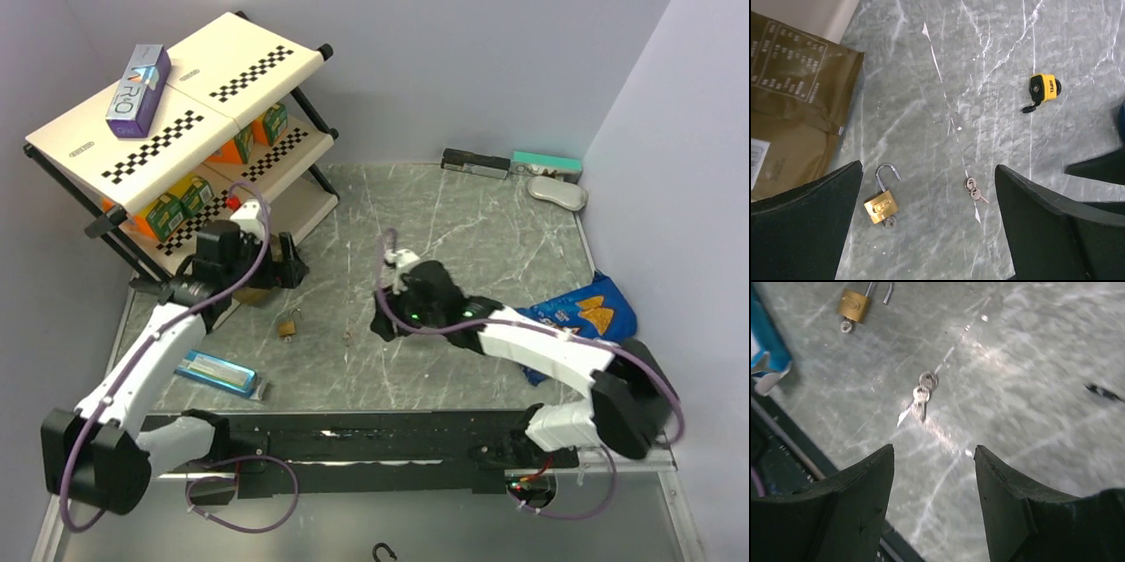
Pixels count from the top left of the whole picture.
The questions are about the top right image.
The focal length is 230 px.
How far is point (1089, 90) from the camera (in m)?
0.47
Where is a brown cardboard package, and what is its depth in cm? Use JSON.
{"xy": [792, 105], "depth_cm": 24.6}
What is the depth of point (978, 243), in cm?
35.5
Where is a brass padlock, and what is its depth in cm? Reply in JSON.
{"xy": [881, 205], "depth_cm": 30.2}
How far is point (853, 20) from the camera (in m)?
0.32
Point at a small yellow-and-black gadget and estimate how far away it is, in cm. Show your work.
Pixel: (1044, 88)
Endpoints: (1029, 91), (1054, 98)
Size in the image = sqrt((1054 - 1029)^2 + (98 - 91)^2) = 26 px
Physical size ≈ 4.6 cm
Distance = focal length * physical size / size in the image = 230 * 4.6 / 26 = 40.7 cm
